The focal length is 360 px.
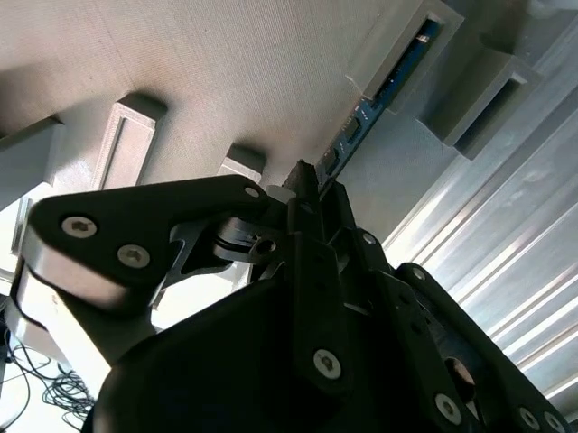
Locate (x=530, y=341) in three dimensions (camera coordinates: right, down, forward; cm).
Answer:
(15.7, 8.3, 22.8)

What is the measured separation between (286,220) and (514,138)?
0.378 ft

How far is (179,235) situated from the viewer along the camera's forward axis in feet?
0.307

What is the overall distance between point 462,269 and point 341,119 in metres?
0.113

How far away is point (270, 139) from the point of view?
15.6cm

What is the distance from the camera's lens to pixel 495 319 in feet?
0.719

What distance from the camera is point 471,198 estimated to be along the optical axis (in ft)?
0.573

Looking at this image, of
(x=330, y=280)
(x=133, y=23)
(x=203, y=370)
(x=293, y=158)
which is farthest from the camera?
(x=293, y=158)

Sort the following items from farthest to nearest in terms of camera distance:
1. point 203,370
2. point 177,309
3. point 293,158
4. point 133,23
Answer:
1. point 177,309
2. point 293,158
3. point 133,23
4. point 203,370

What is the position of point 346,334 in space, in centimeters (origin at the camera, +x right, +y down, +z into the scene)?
(1.2, 2.6, 7.6)

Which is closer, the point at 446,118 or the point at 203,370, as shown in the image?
the point at 203,370

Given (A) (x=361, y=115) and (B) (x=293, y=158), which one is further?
(B) (x=293, y=158)

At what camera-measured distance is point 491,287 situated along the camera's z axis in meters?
0.205

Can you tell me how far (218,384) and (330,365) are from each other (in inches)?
0.82

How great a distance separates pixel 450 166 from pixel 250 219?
0.106m

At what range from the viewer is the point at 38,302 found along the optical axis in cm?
7.3

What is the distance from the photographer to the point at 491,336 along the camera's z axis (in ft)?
0.744

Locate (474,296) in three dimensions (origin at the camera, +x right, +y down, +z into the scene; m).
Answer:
(0.110, 0.049, 0.209)

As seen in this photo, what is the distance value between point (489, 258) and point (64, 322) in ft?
0.650

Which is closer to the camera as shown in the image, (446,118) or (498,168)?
(446,118)

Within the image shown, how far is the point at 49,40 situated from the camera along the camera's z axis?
0.137 meters

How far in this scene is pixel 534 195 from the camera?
0.173 m

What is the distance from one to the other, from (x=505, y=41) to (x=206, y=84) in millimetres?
117
